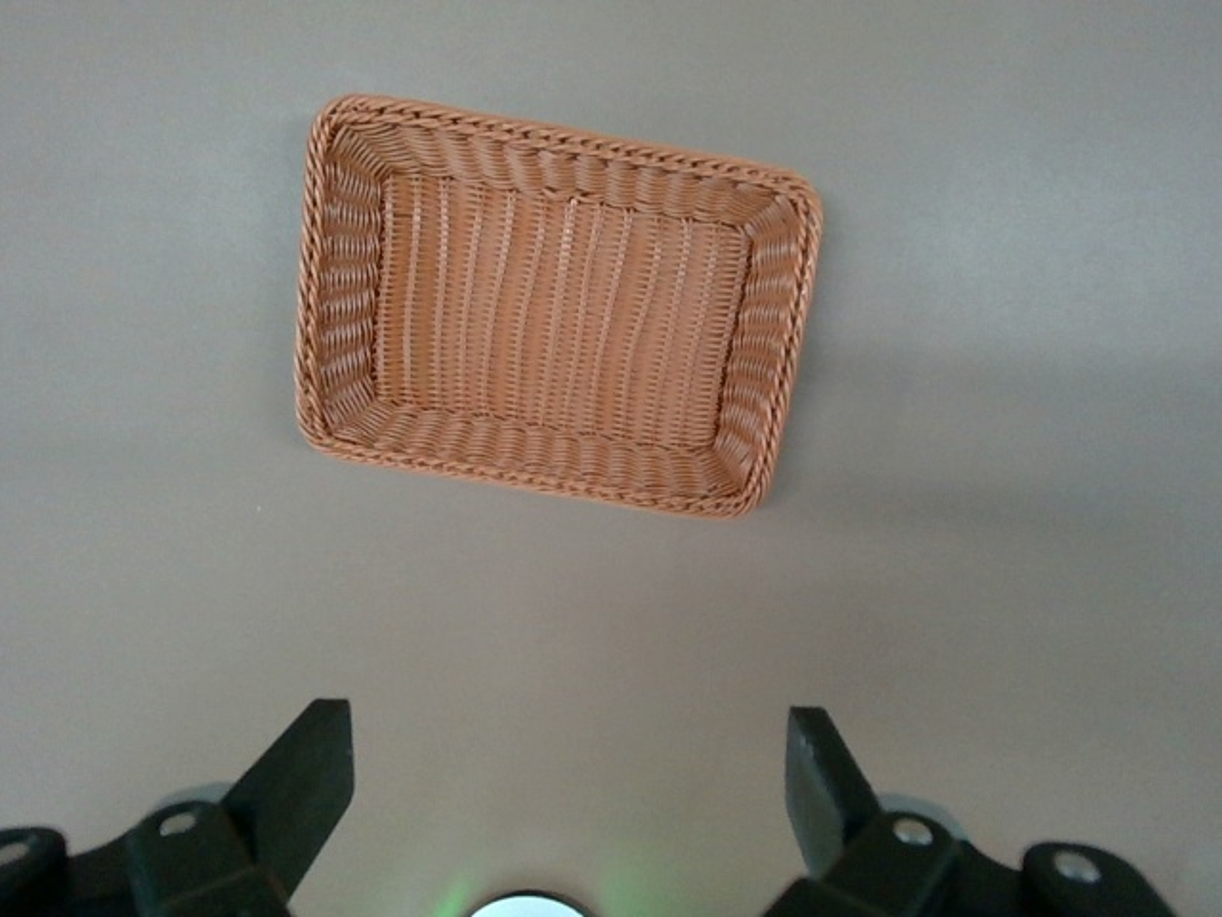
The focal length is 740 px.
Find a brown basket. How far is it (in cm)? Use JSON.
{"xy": [545, 306], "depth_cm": 56.3}
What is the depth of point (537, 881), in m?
0.70
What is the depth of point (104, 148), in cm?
53.9
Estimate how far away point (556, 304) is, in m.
0.56
